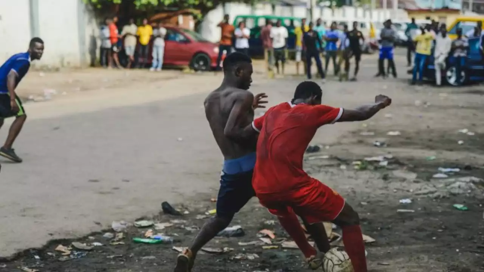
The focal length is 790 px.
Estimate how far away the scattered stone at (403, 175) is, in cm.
846.1
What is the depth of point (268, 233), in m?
6.141
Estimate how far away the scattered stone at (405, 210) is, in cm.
688.7
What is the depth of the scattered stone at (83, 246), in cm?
576.2
